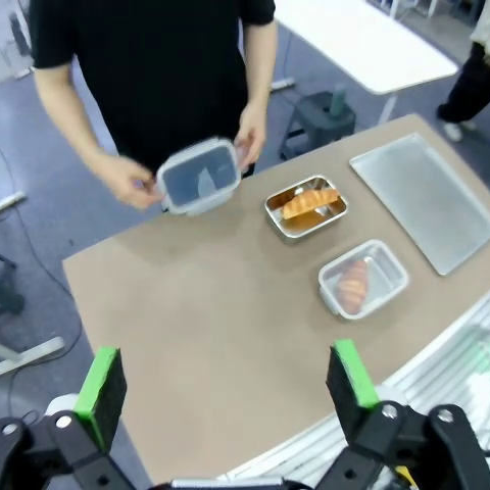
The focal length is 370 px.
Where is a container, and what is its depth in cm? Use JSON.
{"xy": [388, 280], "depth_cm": 81.0}
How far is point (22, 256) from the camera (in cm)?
183.7
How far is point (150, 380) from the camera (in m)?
0.721
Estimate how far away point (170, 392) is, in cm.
71.0
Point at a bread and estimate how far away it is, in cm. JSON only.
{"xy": [311, 199], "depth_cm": 85.3}
